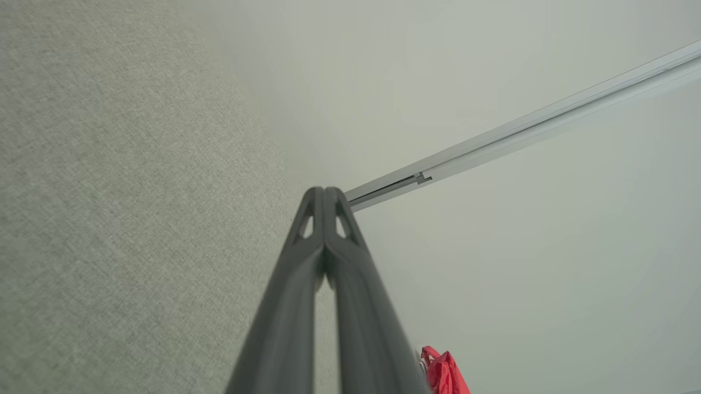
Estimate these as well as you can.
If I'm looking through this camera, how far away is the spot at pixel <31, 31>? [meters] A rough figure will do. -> 0.16 m
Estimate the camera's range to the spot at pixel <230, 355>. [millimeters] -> 212 mm
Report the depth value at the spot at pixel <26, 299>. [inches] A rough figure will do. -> 5 in
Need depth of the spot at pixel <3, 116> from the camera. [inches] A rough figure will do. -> 5 in
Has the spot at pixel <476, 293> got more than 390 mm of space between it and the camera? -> yes
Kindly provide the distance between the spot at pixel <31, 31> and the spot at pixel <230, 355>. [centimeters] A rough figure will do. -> 24 cm
